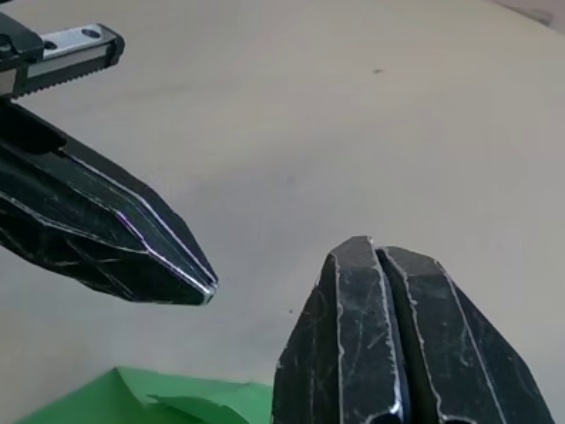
Input: Say how far point (198, 417) is from point (97, 272). Use inches.
Output: I'd say 2.2 inches.
Input: camera to point (375, 323) longer than camera to point (3, 115)?
Output: Nope.
Input: How far away does point (375, 283) sit from the point where this was shot? Use inches.
Output: I'd estimate 3.0 inches.
Input: Find the real distance, not the image one, between point (375, 323) and point (3, 115). Use inches.
Output: 4.7 inches
Input: Which one's further back, point (198, 417) or point (97, 272)?
Output: Point (198, 417) lies farther out.
Input: Determine whether point (150, 399) is located at a distance greater than 4 inches from the camera.
Output: Yep.
Input: What depth does the camera see point (276, 406) at? Use inches.
Output: It's 2.6 inches away.
Input: Length of the straight line joining point (150, 399) and point (276, 406)? Use inches.
Output: ~4.4 inches
